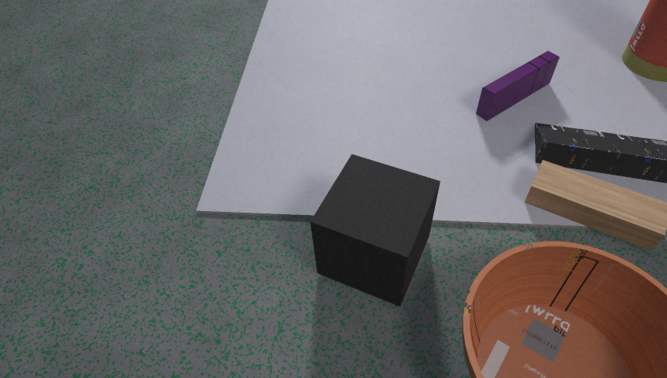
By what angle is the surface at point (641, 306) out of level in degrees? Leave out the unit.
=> 76
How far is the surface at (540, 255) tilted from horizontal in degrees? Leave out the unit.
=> 81
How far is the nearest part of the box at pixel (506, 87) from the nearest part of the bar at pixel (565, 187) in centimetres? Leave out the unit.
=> 7.0
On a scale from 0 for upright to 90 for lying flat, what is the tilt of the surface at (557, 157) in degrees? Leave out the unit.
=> 0
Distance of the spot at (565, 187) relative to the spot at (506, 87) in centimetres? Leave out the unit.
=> 10.6
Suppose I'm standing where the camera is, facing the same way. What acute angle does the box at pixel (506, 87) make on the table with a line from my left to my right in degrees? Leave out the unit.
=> 36
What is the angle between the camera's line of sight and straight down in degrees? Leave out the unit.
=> 40
